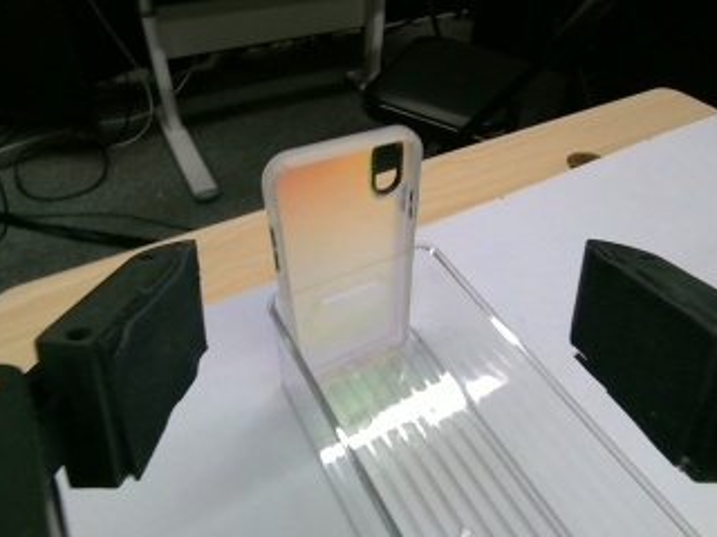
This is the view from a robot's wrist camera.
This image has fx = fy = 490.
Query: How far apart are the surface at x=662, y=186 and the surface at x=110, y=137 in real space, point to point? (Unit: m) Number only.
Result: 1.550
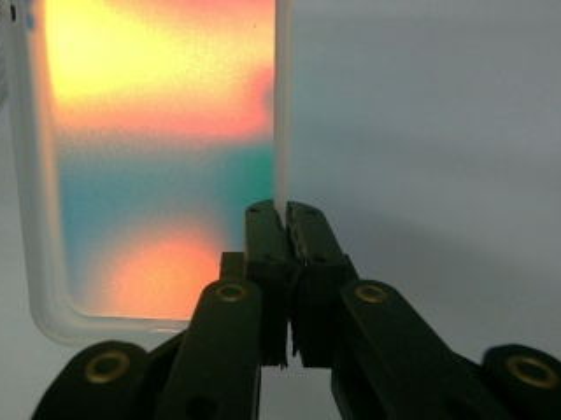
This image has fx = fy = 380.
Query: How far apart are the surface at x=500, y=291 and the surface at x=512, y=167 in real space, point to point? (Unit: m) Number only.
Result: 0.051
